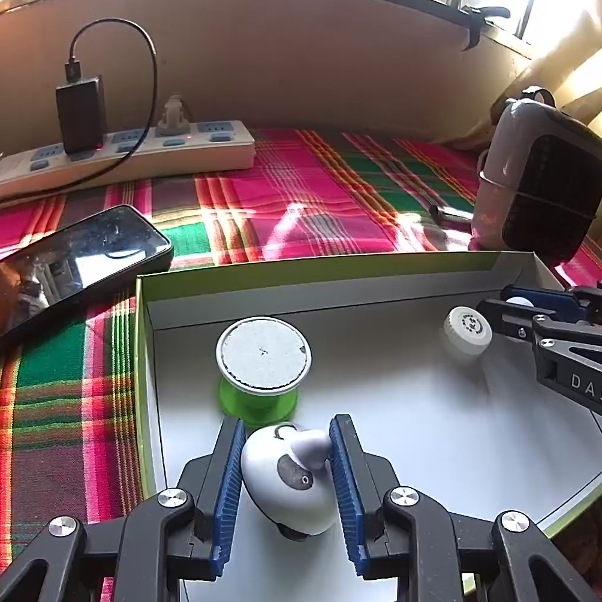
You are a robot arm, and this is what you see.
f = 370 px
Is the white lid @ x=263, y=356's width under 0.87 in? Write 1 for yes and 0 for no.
0

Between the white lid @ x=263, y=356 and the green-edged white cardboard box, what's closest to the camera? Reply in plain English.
Out of the white lid @ x=263, y=356 and the green-edged white cardboard box, closest to the camera is the white lid.

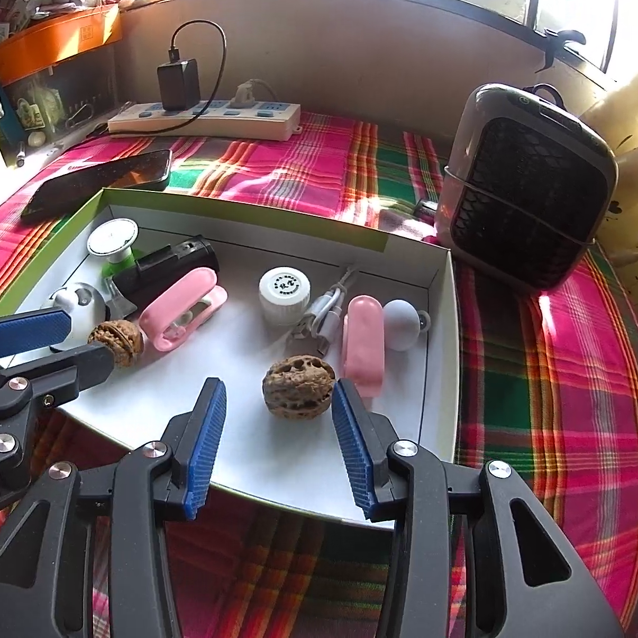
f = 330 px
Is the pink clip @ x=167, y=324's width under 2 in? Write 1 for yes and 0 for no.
1

